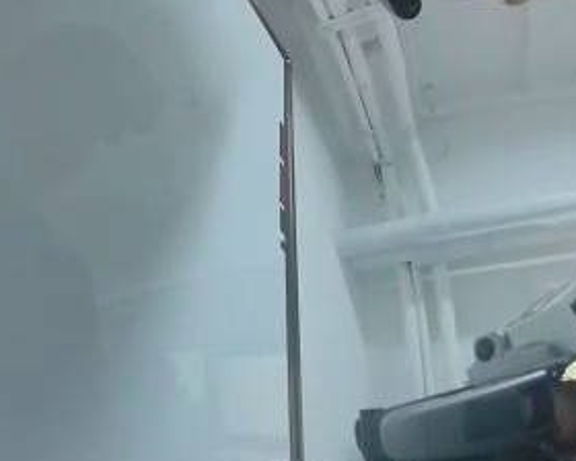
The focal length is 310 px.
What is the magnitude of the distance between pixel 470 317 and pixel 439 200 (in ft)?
2.35

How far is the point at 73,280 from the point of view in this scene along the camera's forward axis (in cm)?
11.1

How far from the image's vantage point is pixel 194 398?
148mm

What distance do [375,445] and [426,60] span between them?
229.9 cm

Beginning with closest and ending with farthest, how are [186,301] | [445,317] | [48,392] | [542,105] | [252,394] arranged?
[48,392]
[186,301]
[252,394]
[445,317]
[542,105]

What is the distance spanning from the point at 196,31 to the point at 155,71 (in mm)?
86

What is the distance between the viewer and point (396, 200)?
1884mm

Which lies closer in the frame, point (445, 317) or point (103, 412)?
point (103, 412)

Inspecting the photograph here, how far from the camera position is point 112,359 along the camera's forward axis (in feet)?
0.38

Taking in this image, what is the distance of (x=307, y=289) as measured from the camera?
1202mm

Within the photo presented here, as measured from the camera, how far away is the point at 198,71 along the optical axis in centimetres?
23.9

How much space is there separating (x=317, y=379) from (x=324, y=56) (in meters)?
1.77

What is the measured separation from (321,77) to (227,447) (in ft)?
6.89

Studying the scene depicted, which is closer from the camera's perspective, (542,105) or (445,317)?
(445,317)

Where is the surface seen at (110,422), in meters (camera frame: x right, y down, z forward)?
(-0.075, 0.075, 0.102)

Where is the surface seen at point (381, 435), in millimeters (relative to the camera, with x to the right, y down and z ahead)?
(44, 94, 120)

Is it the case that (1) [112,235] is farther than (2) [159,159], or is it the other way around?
(2) [159,159]

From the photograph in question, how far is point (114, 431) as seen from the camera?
0.10 metres

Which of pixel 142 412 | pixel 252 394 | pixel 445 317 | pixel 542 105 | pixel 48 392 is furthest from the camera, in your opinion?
pixel 542 105

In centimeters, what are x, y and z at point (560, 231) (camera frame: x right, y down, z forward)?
(129.6, -6.6, 121.3)

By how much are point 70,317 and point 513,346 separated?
255 millimetres

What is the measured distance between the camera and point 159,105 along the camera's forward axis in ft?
0.62

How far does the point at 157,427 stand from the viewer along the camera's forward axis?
12.0 cm
